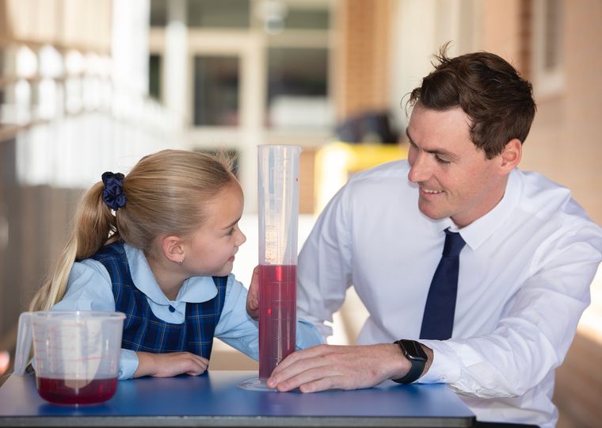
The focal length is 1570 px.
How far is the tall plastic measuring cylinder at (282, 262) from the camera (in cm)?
233.1
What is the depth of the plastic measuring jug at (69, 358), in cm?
215.1
